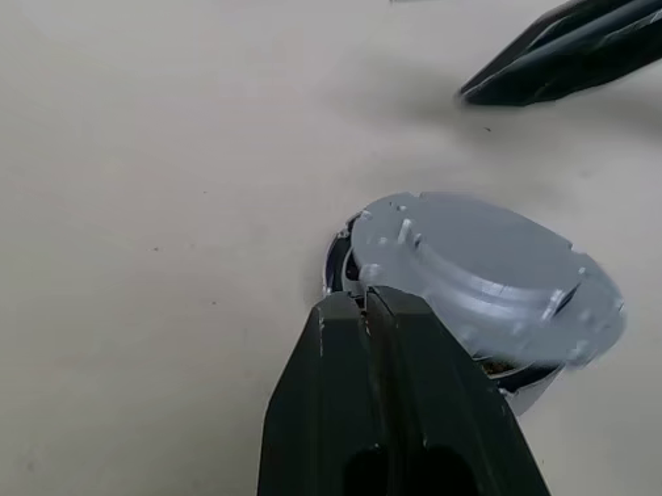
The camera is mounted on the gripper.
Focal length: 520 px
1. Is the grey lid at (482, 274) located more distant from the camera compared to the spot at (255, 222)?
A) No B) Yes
A
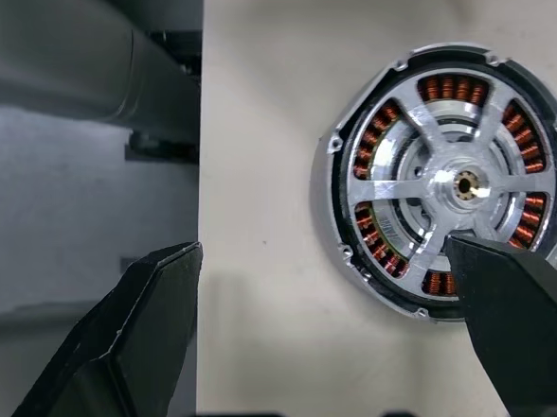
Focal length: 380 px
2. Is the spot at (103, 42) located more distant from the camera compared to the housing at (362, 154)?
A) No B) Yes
B
